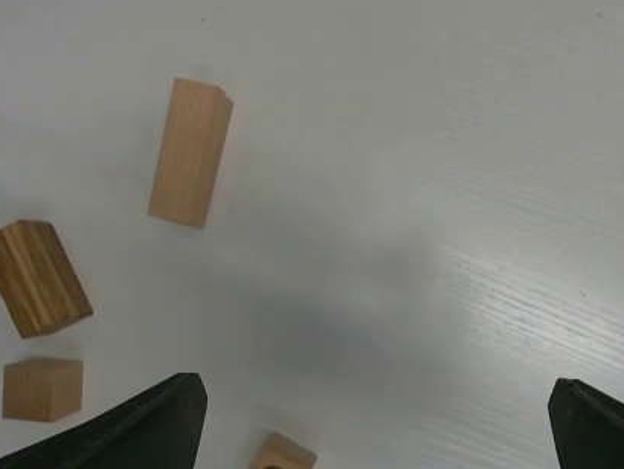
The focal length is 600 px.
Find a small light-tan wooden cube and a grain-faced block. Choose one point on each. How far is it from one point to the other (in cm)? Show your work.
Small light-tan wooden cube: pixel (41, 387), depth ≈ 32.9 cm
Grain-faced block: pixel (197, 122), depth ≈ 31.6 cm
Gap across the image ≈ 16.8 cm
Depth gap = 32.9 − 31.6 = 1.3 cm
Straight-line distance = √(gap across the image² + depth gap²) = √(16.8² + 1.3²) = 16.9 cm
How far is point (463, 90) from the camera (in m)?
0.336
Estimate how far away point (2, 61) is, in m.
0.345
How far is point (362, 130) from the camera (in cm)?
33.9
